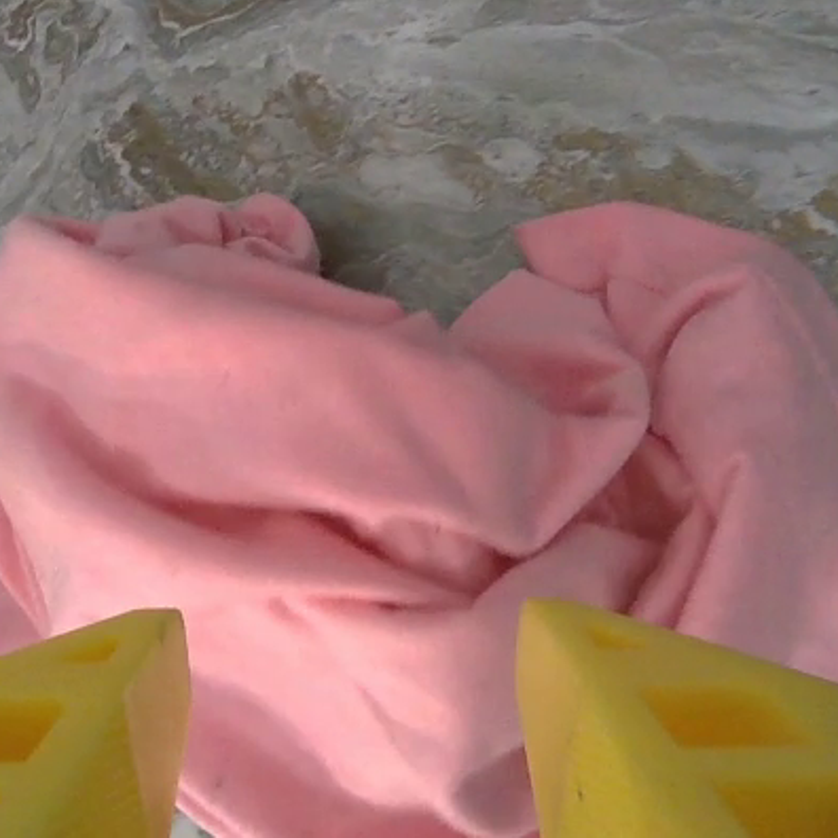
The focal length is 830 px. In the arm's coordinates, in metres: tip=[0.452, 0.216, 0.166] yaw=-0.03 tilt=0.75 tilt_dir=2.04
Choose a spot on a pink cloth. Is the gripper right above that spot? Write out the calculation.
Pink cloth: at (197, 426)
Going straight down, the gripper lands at: (507, 581)
Error right in the image: about -0.058 m
Error up in the image: about 0.031 m
Image right, in the arm's axes = (cos(yaw), sin(yaw)) = (cos(-0.03), sin(-0.03)) = (1.000, -0.030)
Image up, in the arm's axes = (-sin(yaw), cos(yaw)) = (0.030, 1.000)
Move = error right * image right + error up * image up = -0.058 * (1.000, -0.030) + 0.031 * (0.030, 1.000) = (-0.057, 0.033) m
Goal = tip + move = (0.452, 0.216) + (-0.057, 0.033) = (0.395, 0.249) m
Length of the move = sqrt((-0.057)^2 + 0.033^2) = 0.066 m
Lined up (within 0.02 m)? 0.066 >= 0.02, so no
